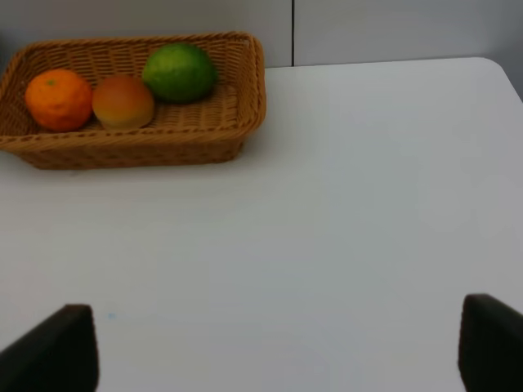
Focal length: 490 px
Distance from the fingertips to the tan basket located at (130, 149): 42 cm.
